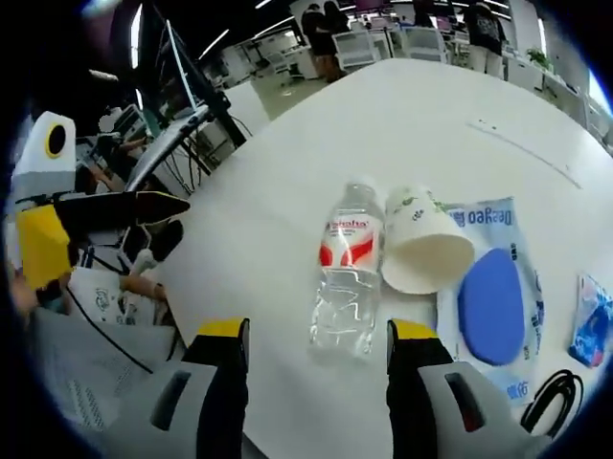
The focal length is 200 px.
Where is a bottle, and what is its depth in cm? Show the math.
Pixel: (350, 251)
Edges: (320, 262), (378, 269)
Span in the image = sqrt((378 - 320)^2 + (269 - 262)^2) = 58 px
Physical span: about 4.4 cm
Depth = focal length * physical span / span in the image = 200 * 4.4 / 58 = 15.2 cm
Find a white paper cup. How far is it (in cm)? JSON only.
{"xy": [428, 253], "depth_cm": 12.1}
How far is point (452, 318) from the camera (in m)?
0.129
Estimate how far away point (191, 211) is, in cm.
36.8
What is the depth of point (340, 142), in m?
0.318
